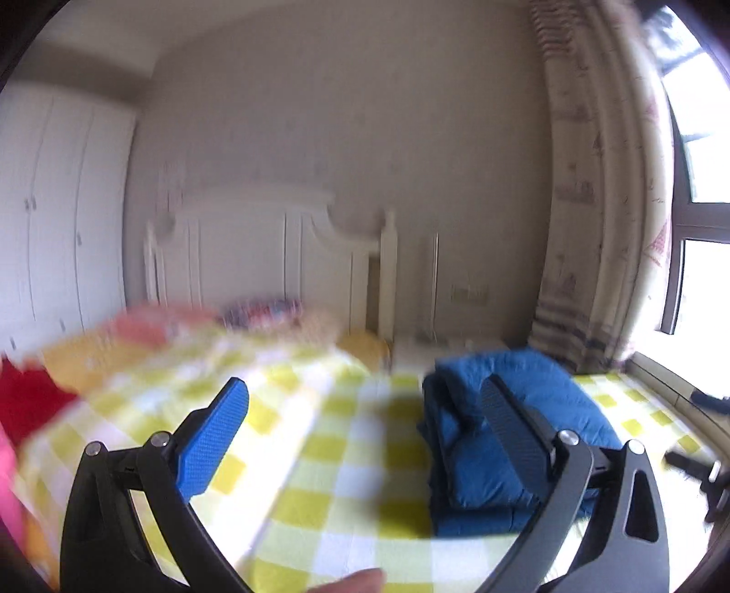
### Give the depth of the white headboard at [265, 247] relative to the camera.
1.31 meters

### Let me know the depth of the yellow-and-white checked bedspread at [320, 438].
0.39 meters

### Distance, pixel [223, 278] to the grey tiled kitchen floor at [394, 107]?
grey tiled kitchen floor not found

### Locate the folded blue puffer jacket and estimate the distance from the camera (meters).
[485, 467], 0.21 meters

